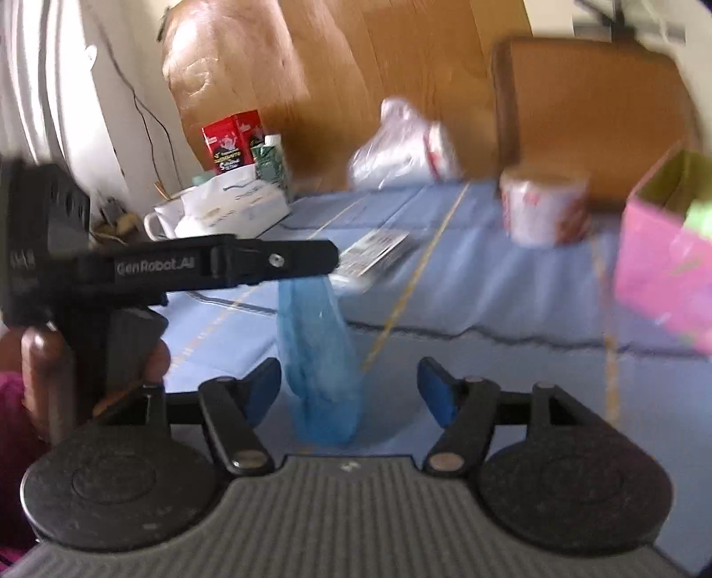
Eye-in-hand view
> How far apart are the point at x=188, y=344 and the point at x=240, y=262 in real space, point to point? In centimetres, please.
Just about 17.6 centimetres.
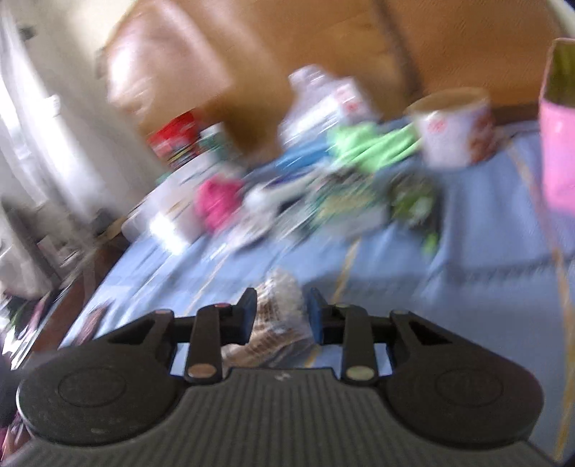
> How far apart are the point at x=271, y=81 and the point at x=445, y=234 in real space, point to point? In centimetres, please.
Just about 46.6 centimetres.
